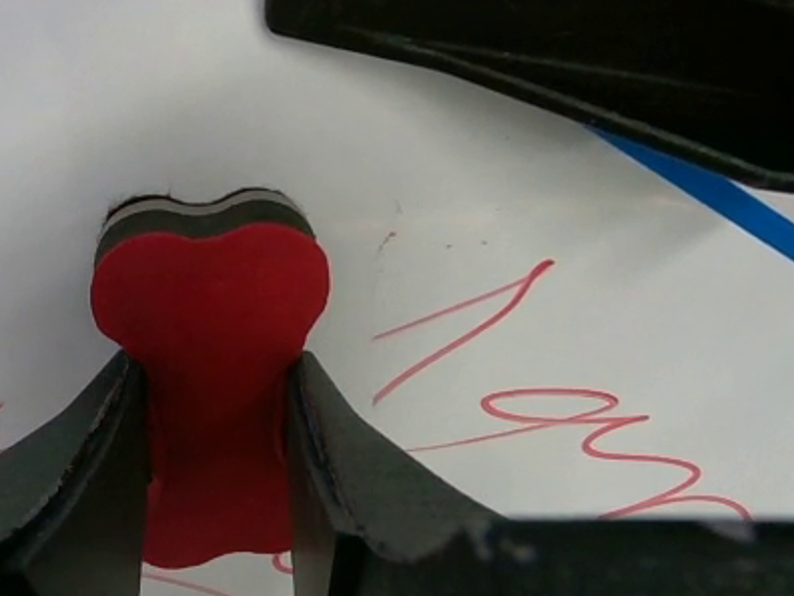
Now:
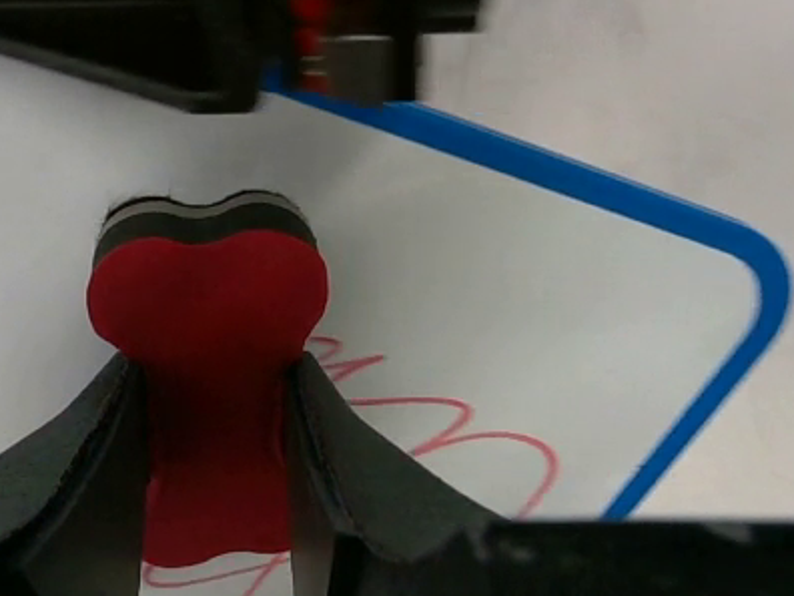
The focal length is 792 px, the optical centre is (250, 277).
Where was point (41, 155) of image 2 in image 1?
[457, 195]
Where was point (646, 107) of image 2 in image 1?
hidden
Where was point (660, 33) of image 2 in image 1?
hidden
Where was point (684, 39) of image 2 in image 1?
hidden
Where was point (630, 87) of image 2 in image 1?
hidden
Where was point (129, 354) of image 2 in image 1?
on the gripper
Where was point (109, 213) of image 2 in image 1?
moved
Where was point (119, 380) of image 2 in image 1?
on the gripper
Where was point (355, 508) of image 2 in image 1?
on the gripper
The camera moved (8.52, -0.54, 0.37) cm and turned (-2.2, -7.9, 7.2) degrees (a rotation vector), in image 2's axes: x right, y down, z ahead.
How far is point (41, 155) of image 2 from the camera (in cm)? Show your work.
Match in image 1: (457, 195)
Lens distortion: small
Corrected for the turn = (457, 195) rotated by (2.2, 7.9, -7.2) degrees = (565, 126)
Shift in x = 565 - 41 = 524 px
Pixels from centre = 565 - 250 = 315 px
Depth = (focal length * move right - pixels from centre * move ahead) / shift = (792 * 8.52 - 315 * 0.37) / 524 = (6747.84 - 116.55) / 524 = 6631.29 / 524 = 12.7 cm
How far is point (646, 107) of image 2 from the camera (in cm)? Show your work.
Match in image 1: hidden, so can't triangulate
Estimated depth ≈ 30.9 cm
